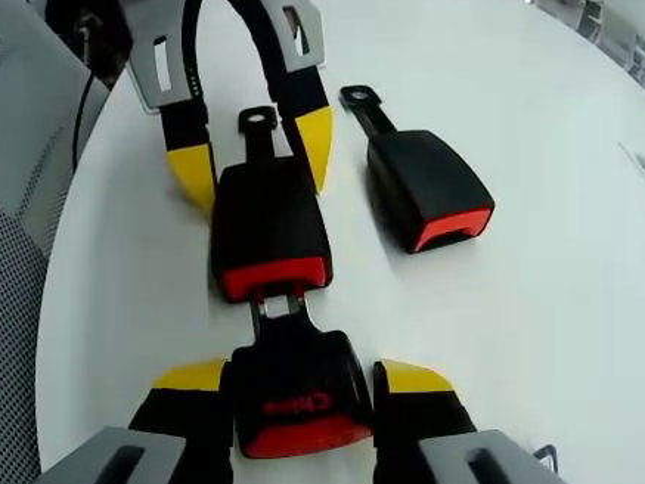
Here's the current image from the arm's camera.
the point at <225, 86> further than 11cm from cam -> Yes
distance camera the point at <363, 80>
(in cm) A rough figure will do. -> 26cm
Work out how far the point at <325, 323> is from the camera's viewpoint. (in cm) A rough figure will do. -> 14cm
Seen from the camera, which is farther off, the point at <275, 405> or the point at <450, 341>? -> The point at <450, 341>
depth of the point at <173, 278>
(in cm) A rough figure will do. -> 15cm
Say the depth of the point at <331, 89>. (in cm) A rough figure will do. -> 25cm
